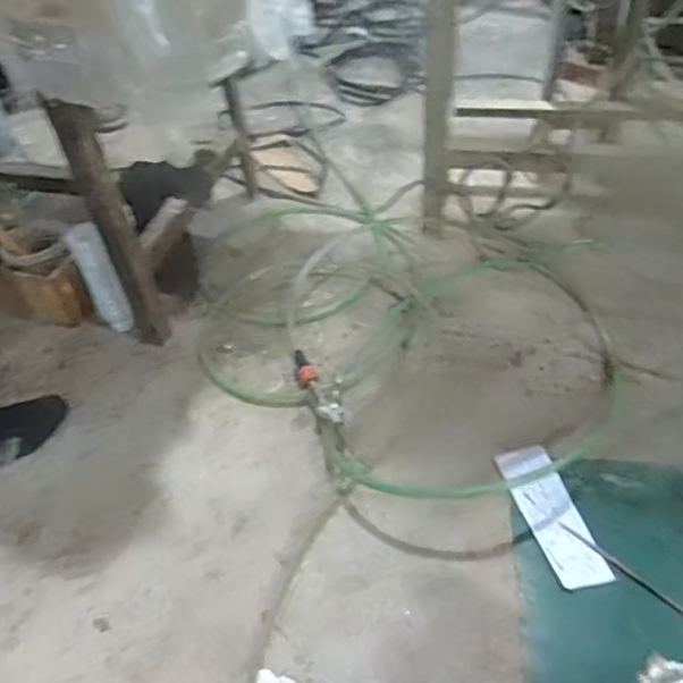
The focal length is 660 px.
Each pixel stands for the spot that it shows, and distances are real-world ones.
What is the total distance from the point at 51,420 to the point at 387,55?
1.485m

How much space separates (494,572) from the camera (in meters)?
0.851

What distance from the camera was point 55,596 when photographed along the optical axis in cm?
87.0

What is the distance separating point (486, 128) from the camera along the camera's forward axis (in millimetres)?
1500

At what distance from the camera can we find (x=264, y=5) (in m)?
0.941

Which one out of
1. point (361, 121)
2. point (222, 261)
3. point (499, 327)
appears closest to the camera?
point (499, 327)

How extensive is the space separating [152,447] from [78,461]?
11.2cm

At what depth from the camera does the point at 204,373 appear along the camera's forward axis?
1128 mm

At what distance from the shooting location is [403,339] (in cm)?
114.6

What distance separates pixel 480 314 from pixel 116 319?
2.165 feet

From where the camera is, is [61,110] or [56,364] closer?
[61,110]

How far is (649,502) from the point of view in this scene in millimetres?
924

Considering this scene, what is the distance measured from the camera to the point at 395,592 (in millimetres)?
836

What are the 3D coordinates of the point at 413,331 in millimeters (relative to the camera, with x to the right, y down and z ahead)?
(126, -17, 1155)

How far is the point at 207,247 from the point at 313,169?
0.353 meters

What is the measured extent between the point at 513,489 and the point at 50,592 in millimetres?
643

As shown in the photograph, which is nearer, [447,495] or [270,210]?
[447,495]

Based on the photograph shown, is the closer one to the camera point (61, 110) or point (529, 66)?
point (61, 110)

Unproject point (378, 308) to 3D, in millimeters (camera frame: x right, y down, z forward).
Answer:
(69, -62, 1228)

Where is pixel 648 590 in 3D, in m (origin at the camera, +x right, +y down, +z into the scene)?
(0.385, 0.312, 0.826)

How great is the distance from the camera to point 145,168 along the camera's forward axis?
1.241 meters

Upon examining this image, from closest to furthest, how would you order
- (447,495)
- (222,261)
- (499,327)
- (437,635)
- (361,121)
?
(437,635), (447,495), (499,327), (222,261), (361,121)

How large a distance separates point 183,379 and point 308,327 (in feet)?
0.808
